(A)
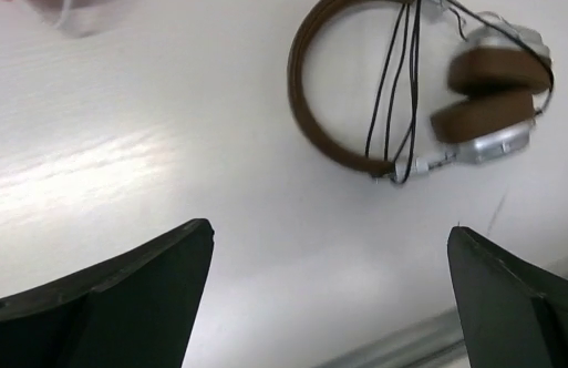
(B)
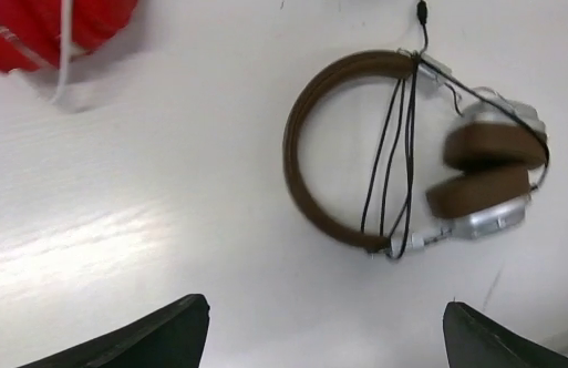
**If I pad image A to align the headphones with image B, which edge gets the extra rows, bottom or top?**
top

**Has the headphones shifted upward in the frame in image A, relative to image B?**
yes

